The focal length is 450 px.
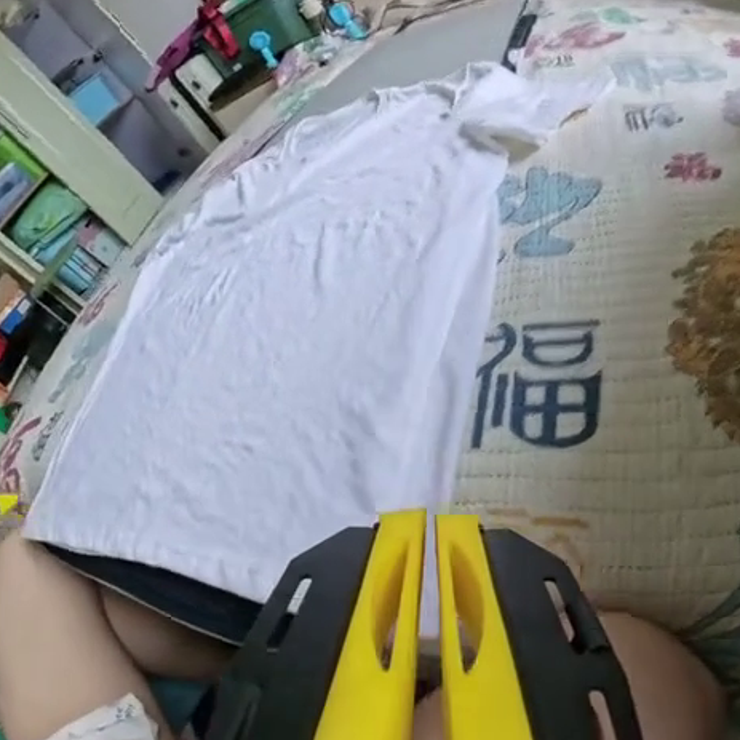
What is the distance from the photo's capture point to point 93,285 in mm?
2755

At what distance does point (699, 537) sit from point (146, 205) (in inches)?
141.97

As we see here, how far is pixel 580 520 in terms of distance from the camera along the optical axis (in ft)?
0.697

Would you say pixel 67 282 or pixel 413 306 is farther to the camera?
pixel 67 282

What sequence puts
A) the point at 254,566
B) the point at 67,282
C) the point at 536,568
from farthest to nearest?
the point at 67,282, the point at 254,566, the point at 536,568

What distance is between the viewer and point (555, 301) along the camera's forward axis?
30.5 centimetres

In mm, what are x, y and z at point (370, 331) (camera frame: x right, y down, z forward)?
(0, -30, 353)

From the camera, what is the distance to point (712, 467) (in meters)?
0.188

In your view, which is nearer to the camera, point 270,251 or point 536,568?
point 536,568

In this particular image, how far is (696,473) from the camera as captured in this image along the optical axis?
0.191m

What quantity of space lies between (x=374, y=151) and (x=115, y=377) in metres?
0.454

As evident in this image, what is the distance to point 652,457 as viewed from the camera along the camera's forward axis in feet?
0.681

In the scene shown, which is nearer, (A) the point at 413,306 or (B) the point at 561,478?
(B) the point at 561,478

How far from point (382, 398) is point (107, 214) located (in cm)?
322.4

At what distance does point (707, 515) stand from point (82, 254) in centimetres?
339.8

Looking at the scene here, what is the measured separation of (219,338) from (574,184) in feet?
1.230

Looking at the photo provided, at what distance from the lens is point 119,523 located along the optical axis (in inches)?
14.93

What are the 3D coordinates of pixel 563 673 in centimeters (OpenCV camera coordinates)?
(3.3, 4.9, 5.8)

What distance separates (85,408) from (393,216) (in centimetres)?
50.2

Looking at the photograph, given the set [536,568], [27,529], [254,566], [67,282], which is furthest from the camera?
[67,282]

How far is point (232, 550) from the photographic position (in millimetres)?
286

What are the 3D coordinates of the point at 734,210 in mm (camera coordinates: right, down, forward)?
(276, -154, 286)

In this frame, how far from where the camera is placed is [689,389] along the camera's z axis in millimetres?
218
